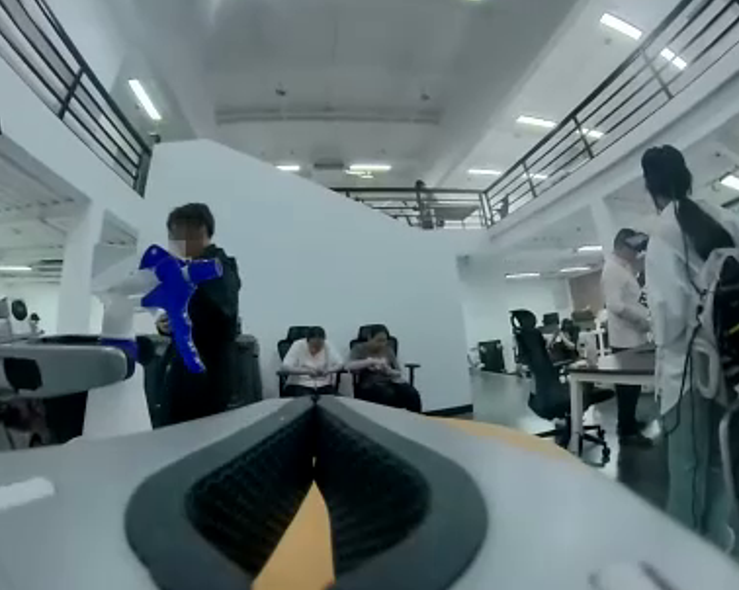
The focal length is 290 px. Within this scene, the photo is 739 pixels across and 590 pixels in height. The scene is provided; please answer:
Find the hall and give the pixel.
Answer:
(677, 331)

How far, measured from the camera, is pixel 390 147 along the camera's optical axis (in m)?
6.005

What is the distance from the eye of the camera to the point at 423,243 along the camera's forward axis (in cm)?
331.8

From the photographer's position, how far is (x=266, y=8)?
8.762ft

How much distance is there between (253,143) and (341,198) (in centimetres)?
366.7

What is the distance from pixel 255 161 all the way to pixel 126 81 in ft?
10.017

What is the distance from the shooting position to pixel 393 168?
21.953ft

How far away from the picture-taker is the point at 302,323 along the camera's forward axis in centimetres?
274.8

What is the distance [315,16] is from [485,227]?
4.164 meters

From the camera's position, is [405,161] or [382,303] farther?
[405,161]

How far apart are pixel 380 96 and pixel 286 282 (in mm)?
3962

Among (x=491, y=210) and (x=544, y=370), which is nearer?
(x=544, y=370)

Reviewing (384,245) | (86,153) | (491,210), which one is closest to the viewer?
(86,153)

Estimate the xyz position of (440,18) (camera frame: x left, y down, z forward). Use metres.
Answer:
(-1.145, -3.802, 3.111)

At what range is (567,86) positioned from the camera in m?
3.802

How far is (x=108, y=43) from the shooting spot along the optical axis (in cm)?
176.2

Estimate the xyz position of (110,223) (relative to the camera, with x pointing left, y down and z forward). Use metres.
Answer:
(2.534, -0.653, 2.193)

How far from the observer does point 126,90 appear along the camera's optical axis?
3113mm
